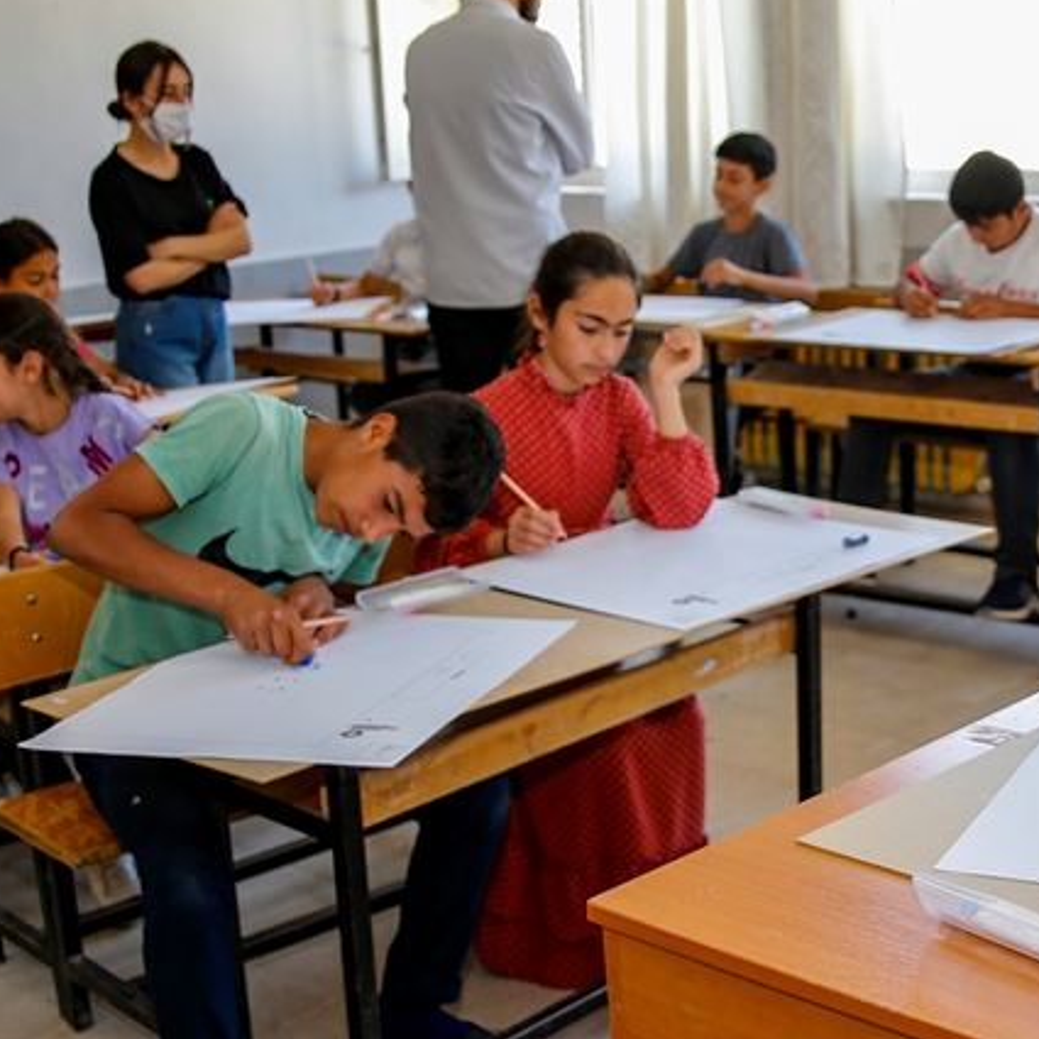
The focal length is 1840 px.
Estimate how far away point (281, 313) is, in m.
5.996
